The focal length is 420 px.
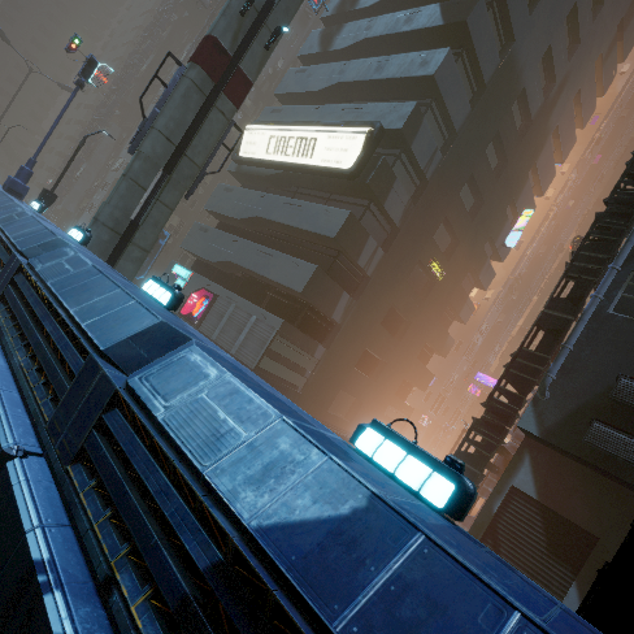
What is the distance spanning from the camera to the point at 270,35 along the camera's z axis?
15288 mm

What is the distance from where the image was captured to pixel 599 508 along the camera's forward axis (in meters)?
11.7

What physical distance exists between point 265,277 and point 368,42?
606 inches

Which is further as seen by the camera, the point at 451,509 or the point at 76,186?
the point at 76,186

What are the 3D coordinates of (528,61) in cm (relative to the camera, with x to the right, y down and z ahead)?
(1195, -1457, 2587)

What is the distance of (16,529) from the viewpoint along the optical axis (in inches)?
149

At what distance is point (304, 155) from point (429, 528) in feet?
74.0

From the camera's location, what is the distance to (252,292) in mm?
23424

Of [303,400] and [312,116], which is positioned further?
[312,116]

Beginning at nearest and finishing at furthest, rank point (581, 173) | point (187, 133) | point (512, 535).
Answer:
point (512, 535), point (187, 133), point (581, 173)

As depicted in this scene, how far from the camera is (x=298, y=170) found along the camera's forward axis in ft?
75.7

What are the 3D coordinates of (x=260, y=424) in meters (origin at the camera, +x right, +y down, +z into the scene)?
(-0.56, 1.04, 3.93)

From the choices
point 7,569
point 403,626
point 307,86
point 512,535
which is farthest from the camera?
point 307,86

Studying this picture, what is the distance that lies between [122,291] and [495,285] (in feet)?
141

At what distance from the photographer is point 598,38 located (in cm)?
3082

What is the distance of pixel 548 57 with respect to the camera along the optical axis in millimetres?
27778

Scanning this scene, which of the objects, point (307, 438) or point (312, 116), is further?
point (312, 116)

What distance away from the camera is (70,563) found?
3.56 meters

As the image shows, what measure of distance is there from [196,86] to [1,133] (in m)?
82.4

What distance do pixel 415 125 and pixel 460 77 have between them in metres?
4.60

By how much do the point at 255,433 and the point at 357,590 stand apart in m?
1.61

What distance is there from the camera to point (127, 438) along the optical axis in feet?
13.7

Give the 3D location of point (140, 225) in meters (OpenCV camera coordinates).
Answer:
(-6.24, -3.21, 14.30)
